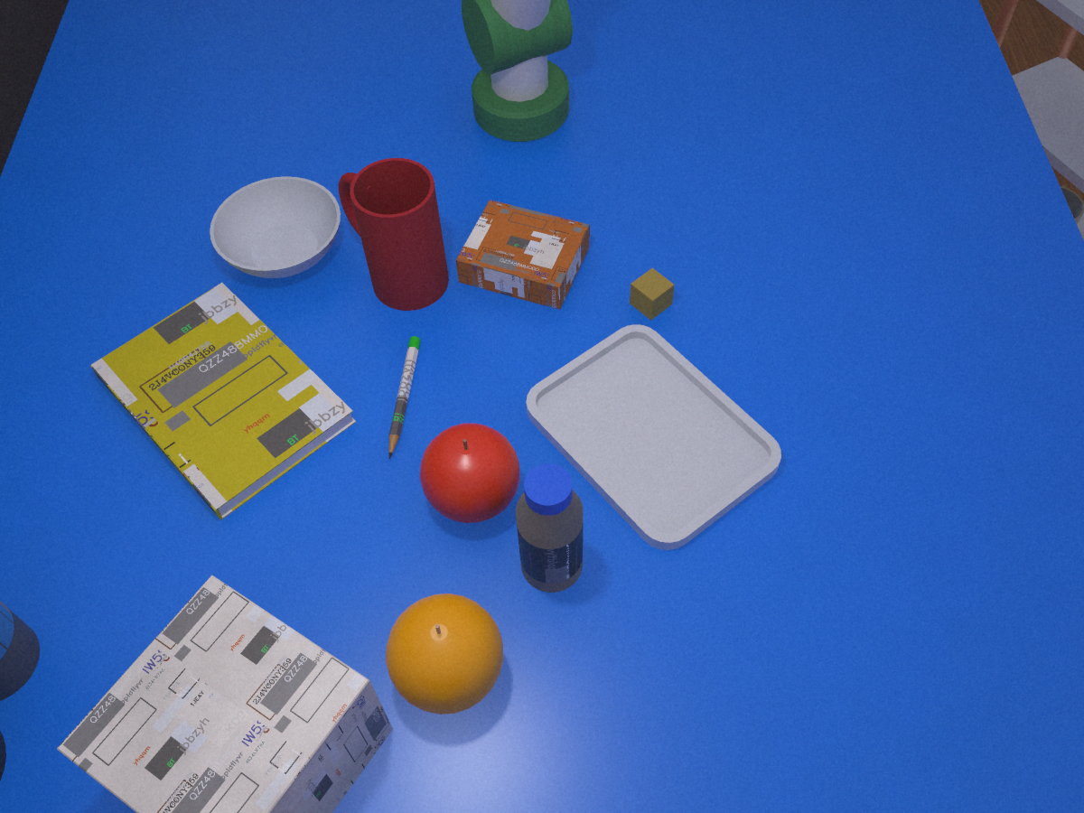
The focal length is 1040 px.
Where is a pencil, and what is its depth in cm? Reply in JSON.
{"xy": [403, 393], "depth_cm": 81.3}
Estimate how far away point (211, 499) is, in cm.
75.6
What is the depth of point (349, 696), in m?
0.591
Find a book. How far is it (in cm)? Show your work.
Location: (223, 398)
Edges: (159, 448), (282, 342)
Apparent size = √((282 - 159)² + (448 - 342)²) = 162 px
Real size ≈ 12.6 cm
Distance from the camera = focal length × real size / apparent size = 1040 × 12.6 / 162 = 80.9 cm
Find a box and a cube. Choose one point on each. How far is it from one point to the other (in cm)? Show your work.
Box: at (523, 254), depth ≈ 86.5 cm
Cube: at (651, 294), depth ≈ 84.2 cm
Offset in the image plane ≈ 11.1 cm
Depth offset = 86.5 - 84.2 = 2.3 cm
Distance = √(offset in the image plane² + depth offset²) = √(11.1² + 2.3²) = 11.3 cm
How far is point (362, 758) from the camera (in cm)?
64.6
